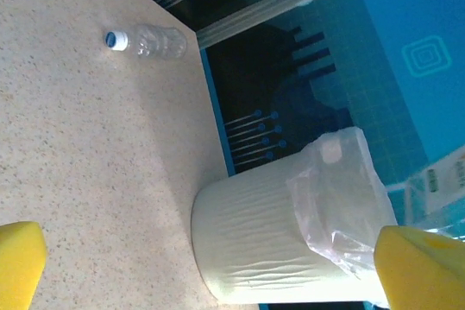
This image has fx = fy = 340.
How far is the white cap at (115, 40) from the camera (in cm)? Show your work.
Actual size ≈ 3.5 cm
Edge pixels: (105, 40), (128, 40)
Apparent size = 128 - 105 = 23 px
Distance from the camera = focal length * actual size / apparent size = 340 * 3.5 / 23 = 51.7 cm
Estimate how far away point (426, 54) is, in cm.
69.7
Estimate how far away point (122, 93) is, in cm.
53.4
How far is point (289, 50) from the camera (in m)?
0.842
